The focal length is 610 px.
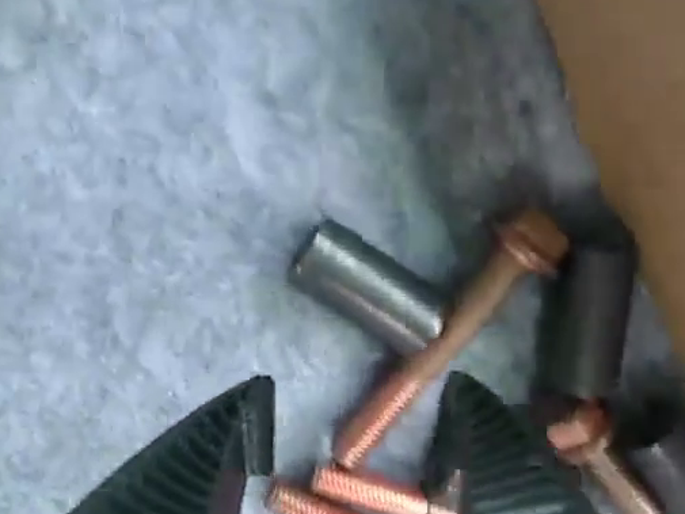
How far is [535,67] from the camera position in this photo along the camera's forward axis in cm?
15.8

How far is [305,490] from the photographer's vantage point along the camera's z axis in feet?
0.540

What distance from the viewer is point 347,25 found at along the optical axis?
152 mm

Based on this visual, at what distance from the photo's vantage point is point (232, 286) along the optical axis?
15.6cm

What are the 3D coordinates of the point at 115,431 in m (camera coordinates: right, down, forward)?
(-0.058, 0.045, 0.158)

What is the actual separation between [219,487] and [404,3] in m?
0.119

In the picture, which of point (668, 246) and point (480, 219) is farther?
point (480, 219)

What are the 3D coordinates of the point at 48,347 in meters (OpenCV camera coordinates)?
(-0.073, 0.023, 0.152)

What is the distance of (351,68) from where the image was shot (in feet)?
0.503

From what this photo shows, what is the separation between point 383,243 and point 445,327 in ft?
0.087

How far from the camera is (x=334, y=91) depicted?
15.3 centimetres

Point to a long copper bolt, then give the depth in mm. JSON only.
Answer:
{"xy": [449, 342], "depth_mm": 156}

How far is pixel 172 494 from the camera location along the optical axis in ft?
0.297

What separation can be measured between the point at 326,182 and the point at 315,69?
27mm

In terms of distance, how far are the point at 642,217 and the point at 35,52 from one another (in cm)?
14.4

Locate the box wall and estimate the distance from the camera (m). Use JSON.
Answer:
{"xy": [666, 111], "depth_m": 0.109}

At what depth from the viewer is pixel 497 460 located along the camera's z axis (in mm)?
96

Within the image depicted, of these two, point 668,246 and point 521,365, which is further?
point 521,365
